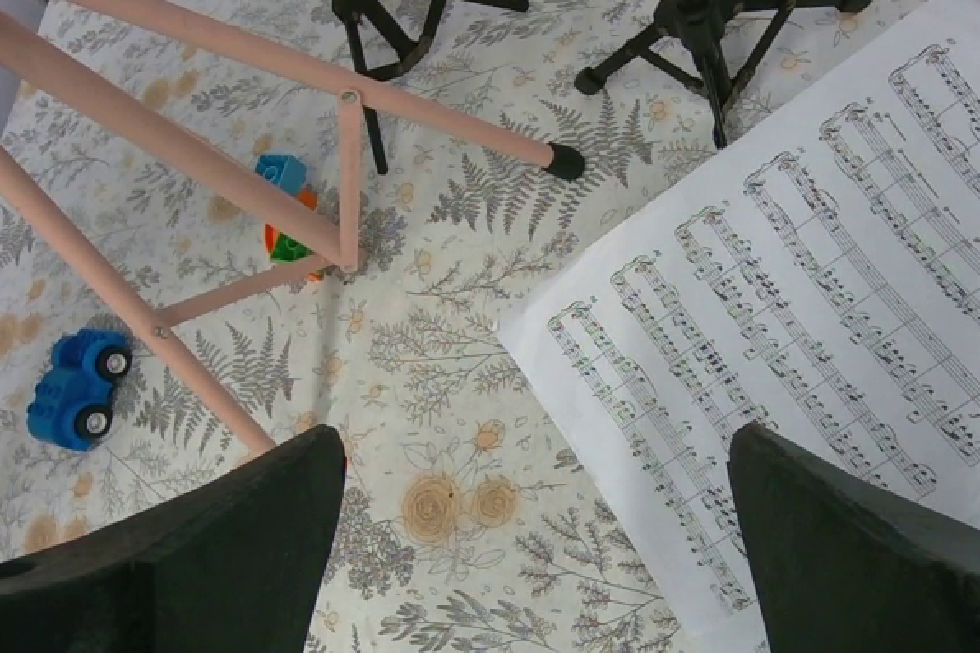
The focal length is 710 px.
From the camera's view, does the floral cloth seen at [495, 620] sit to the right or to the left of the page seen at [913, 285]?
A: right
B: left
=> B
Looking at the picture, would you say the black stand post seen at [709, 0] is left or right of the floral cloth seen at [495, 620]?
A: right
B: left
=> A
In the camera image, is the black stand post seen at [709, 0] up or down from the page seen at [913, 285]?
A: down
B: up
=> B
